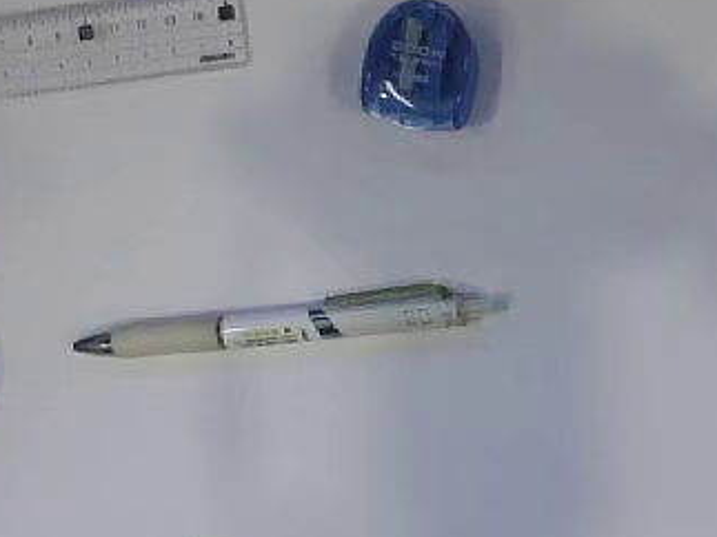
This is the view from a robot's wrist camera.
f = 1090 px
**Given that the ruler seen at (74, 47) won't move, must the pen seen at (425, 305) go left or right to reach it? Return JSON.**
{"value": "left"}

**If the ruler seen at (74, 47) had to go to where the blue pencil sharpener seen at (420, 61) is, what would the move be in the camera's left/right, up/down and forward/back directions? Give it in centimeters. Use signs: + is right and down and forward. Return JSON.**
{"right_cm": 13, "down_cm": 1, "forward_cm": -3}

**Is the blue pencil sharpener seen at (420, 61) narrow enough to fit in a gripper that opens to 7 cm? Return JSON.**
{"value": true}

